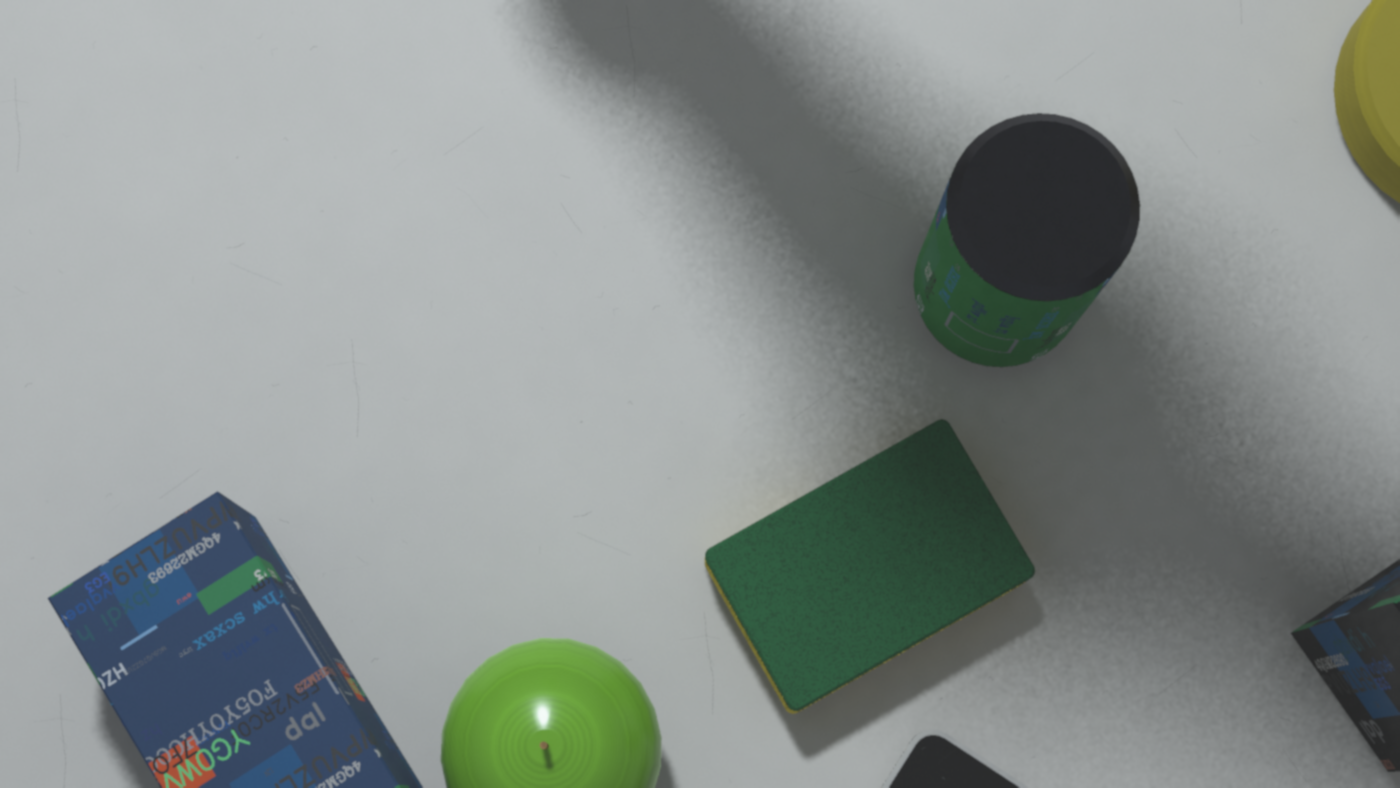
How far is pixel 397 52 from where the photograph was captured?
886 millimetres

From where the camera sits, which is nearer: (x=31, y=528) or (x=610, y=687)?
(x=610, y=687)

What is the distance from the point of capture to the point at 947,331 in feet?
2.748

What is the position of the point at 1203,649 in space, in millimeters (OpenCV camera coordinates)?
(192, 97, 843)

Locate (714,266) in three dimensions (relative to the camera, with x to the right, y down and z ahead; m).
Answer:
(0.006, -0.050, 0.870)

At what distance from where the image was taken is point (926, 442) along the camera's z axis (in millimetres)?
828

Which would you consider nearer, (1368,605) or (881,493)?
(1368,605)

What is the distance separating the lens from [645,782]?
0.781 m

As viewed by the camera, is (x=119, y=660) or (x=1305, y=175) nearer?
(x=119, y=660)

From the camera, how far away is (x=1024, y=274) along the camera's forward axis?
0.744 m

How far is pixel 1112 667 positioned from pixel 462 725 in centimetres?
24.9

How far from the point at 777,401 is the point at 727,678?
0.357ft

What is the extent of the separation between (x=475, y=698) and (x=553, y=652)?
3.2 centimetres

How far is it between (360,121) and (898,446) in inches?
9.88

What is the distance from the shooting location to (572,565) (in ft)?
2.782

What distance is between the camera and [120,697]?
0.767 metres

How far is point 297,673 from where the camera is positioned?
769 millimetres
